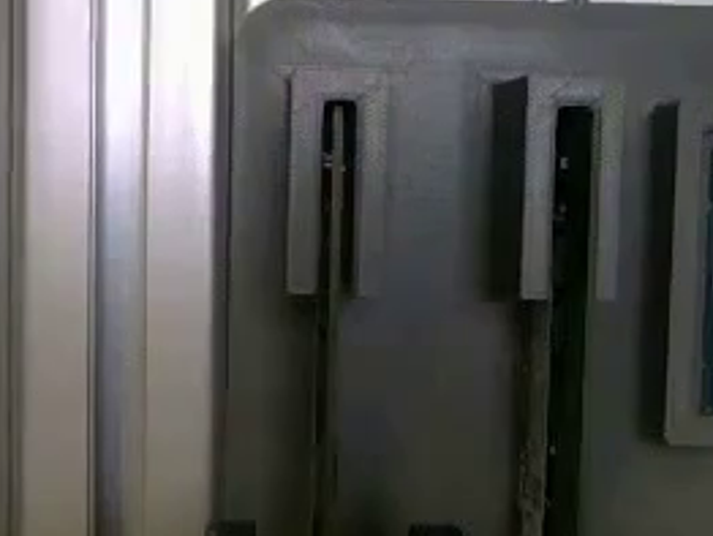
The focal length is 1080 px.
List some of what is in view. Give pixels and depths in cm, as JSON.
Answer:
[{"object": "ram", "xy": [327, 352], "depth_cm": 17.1}, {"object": "slotted grey holder", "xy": [292, 175], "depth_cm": 16.6}]

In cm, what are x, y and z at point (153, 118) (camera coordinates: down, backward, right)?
(-2.7, -19.2, -3.7)

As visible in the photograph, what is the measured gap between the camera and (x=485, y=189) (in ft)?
0.624

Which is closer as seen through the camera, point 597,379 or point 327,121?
point 327,121

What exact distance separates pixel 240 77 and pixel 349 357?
0.053 meters

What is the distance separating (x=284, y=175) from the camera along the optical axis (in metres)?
0.187

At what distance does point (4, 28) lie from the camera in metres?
0.188

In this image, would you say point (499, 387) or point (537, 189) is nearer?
point (537, 189)

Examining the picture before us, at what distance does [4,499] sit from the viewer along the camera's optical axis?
19.5cm

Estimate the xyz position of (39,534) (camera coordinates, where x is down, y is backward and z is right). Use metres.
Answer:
(0.049, -0.196, -0.059)

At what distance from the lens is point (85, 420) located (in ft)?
0.639

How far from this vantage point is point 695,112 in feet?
0.600

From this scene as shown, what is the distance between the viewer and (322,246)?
0.169 metres

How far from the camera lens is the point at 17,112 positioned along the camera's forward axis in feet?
0.623

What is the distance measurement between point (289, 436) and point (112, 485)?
3.6 cm

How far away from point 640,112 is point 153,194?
0.286 ft

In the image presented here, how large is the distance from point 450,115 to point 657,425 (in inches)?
2.60
